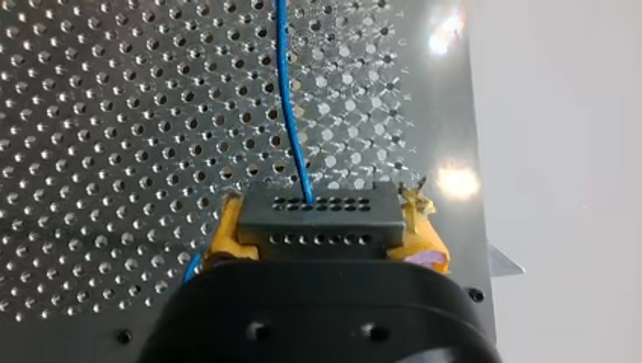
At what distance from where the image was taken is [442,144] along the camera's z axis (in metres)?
0.37

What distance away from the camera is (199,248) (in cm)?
36.5

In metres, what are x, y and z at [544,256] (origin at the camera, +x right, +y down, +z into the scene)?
(0.188, 0.053, 0.390)

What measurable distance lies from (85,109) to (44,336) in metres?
0.18

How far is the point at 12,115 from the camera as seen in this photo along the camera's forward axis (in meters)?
0.36

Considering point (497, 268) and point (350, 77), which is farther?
point (497, 268)

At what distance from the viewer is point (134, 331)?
0.37 m

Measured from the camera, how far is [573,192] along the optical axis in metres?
0.38

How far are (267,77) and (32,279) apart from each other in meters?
0.25

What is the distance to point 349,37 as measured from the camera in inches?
14.15

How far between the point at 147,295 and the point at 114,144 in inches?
4.84

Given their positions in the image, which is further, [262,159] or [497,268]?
[497,268]

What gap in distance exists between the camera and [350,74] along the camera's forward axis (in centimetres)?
36.1

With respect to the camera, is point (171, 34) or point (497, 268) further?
point (497, 268)

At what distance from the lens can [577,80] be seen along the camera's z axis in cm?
37.3

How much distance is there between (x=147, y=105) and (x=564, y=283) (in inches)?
14.78

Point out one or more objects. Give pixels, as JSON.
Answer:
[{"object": "dark grey connector", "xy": [317, 212]}, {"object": "blue cable", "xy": [288, 99]}]

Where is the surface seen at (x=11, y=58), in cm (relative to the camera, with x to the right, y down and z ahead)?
(-24.4, -10.7, 35.7)
